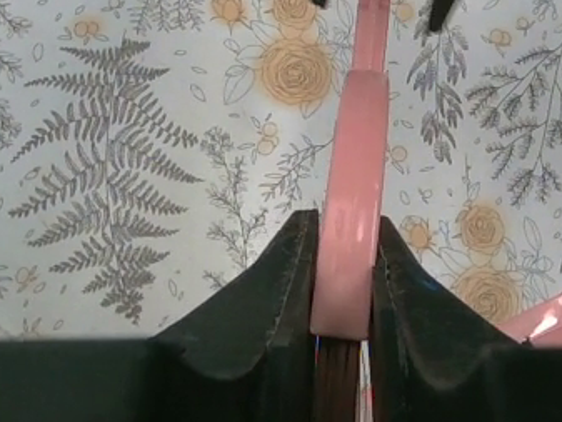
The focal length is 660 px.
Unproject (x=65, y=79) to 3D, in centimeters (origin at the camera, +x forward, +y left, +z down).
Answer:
(37.4, 12.0, -7.4)

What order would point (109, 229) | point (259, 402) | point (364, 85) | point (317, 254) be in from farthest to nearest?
point (109, 229) → point (364, 85) → point (317, 254) → point (259, 402)

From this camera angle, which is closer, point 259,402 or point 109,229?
point 259,402

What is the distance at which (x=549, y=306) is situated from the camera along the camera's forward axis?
367 millimetres

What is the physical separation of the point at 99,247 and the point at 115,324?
4.1 cm

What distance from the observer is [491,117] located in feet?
1.248

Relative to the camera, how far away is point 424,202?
0.373 meters

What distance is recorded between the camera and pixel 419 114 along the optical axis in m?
0.379

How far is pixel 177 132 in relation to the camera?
1.224 feet

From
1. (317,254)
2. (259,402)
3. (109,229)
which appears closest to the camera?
(259,402)

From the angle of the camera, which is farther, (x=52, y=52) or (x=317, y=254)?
(x=52, y=52)

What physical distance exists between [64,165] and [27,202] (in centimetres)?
2.7

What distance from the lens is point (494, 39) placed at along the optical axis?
387 mm

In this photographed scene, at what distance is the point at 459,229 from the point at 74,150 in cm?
22.0

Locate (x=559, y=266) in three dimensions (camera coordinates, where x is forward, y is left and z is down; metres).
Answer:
(0.371, -0.162, 0.032)

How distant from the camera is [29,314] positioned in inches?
14.14

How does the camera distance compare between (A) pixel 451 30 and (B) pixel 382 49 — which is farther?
(A) pixel 451 30

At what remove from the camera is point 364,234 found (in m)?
0.113

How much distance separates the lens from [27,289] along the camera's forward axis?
0.361 m

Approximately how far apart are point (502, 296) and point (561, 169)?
85 millimetres

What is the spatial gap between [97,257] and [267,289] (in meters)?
0.282

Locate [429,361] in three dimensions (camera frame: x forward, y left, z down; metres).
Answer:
(0.069, -0.016, 0.016)

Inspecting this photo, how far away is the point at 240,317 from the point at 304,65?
30.9cm
